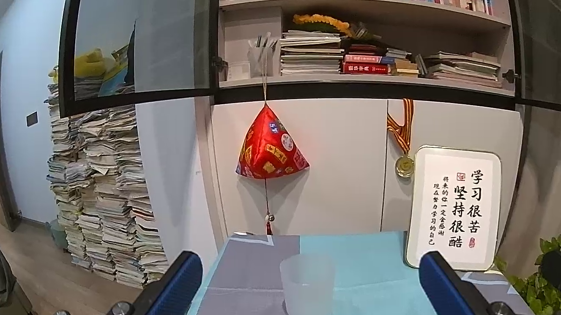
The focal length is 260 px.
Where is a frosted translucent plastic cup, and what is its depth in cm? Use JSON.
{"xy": [307, 290], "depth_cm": 31.6}
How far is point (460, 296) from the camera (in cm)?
7.4
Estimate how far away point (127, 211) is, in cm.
88.4
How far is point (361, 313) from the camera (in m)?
0.365
